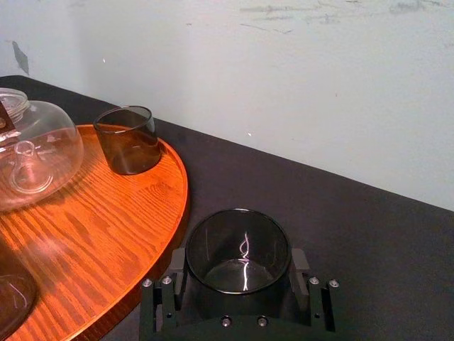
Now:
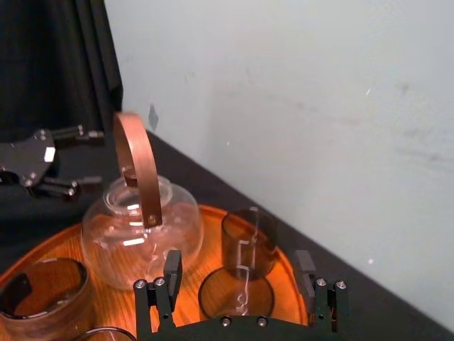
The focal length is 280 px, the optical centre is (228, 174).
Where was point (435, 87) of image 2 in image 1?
out of view
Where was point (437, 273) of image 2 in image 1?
[296, 122]
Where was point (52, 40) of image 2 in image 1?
out of view
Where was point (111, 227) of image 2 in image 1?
out of view
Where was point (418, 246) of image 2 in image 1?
[279, 104]
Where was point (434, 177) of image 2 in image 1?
[275, 30]
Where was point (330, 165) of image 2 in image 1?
[196, 50]
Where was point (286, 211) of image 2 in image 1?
[174, 114]
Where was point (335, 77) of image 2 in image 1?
out of view
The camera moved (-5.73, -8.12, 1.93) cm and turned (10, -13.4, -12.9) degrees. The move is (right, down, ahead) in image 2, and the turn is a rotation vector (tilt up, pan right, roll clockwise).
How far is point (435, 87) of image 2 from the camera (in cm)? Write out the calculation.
In image 1: out of view, so can't triangulate
Depth by eye ≈ 25.5 cm
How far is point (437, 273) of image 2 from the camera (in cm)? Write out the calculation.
In image 1: (296, 122)
Lens distortion: small
With the camera's turn undone = (296, 122) rotated by (-10, 13.4, 12.9) degrees = (375, 194)
Shift in y = 194 - 273 = -79 px
Pixels from centre = 194 - 174 = 20 px
Depth = (focal length · move down - pixels from centre · move ahead) / shift = (280 · (-8.12) - 20 · 1.93) / (-79) = (-2273.6 - 38.6) / (-79) = -2312.2 / (-79) = 29.3 cm
